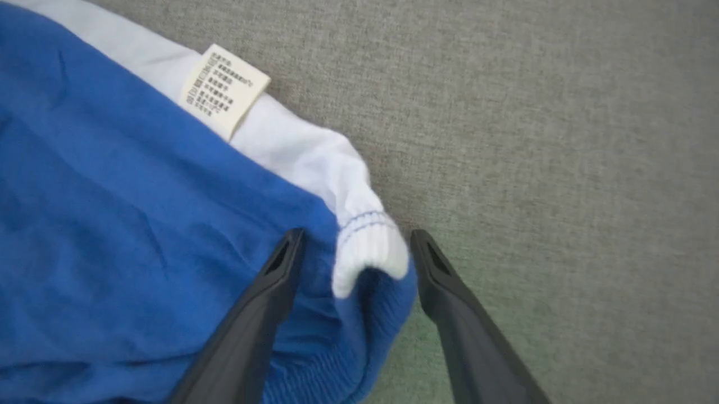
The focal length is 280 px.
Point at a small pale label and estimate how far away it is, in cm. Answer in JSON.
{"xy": [226, 85], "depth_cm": 9.5}
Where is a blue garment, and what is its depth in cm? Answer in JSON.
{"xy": [146, 216], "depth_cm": 9.6}
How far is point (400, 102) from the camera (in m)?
0.109
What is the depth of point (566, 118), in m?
0.113
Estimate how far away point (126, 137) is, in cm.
9.5
